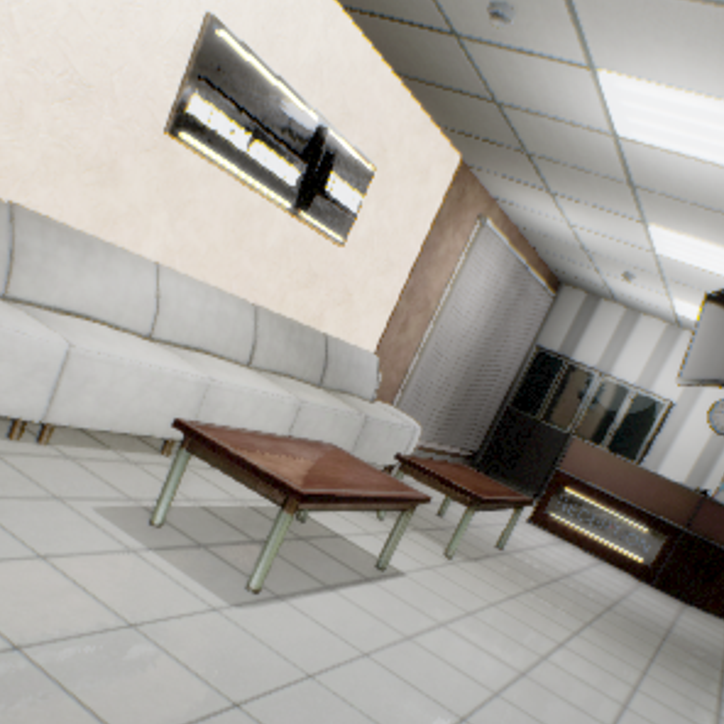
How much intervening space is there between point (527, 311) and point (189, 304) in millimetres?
7491

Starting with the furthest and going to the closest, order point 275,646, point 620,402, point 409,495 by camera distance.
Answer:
point 620,402 > point 409,495 > point 275,646

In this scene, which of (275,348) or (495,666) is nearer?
(495,666)

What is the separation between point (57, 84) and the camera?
4585 mm

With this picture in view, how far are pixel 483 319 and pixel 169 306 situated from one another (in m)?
6.07

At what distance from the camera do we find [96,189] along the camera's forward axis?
5029mm

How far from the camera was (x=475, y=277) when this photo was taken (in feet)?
33.3

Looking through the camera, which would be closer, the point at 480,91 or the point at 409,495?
the point at 409,495

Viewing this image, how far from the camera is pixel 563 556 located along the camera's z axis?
328 inches

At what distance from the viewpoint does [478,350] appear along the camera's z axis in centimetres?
1120

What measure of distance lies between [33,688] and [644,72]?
15.7ft

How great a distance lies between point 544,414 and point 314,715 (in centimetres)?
1051

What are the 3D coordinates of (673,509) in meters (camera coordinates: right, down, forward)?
(3.53, 1.74, 8.92)

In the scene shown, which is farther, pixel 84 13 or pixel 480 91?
pixel 480 91

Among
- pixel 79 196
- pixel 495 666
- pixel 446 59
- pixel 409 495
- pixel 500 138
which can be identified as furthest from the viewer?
pixel 500 138

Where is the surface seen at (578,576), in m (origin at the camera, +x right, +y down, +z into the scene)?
(2.12, 2.14, 7.54)

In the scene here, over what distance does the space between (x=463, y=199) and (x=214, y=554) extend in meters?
6.47

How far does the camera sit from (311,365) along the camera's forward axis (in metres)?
7.35

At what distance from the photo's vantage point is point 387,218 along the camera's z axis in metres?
8.08

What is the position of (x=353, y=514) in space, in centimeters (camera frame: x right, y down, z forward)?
(-7, 119, 585)

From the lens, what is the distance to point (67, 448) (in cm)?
432

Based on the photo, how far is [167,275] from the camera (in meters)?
5.53

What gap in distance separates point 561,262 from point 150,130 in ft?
25.4
